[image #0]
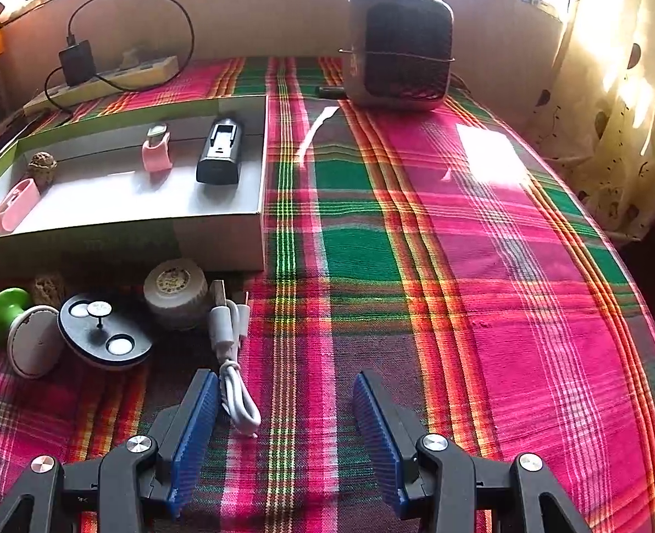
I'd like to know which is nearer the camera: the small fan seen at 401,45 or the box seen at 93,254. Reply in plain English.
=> Looking at the small fan seen at 401,45 and the box seen at 93,254, what sits nearer the lens is the box.
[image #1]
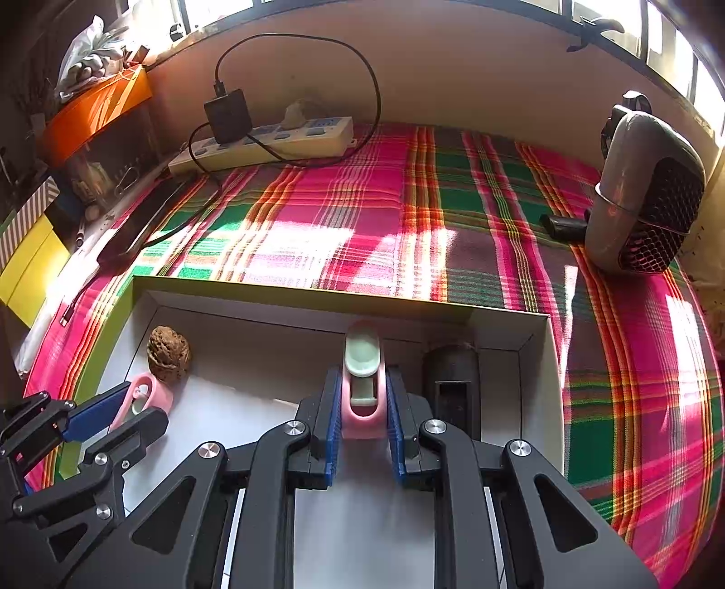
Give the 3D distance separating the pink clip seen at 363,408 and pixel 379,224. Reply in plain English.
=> The 3D distance between the pink clip seen at 363,408 and pixel 379,224 comes to 5.4 in.
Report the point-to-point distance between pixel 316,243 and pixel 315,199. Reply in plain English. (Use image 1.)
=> Taking depth into account, pixel 316,243 and pixel 315,199 are 2.3 in apart.
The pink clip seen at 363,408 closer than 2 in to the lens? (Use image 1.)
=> no
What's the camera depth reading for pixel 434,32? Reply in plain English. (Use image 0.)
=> The camera depth at pixel 434,32 is 10.3 in.
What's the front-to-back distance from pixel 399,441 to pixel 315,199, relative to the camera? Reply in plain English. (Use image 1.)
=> Pixel 315,199 sits deeper in the scene than pixel 399,441, by 5.9 in.
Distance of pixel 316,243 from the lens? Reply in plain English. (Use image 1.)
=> The estimated depth of pixel 316,243 from the camera is 7.5 in.
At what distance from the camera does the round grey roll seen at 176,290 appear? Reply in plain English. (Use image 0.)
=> The round grey roll seen at 176,290 is at a depth of 4.9 in.
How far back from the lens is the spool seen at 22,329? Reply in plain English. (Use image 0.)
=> From the lens, the spool seen at 22,329 is about 3.6 in away.
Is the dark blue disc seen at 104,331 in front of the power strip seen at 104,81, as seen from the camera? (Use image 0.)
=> yes
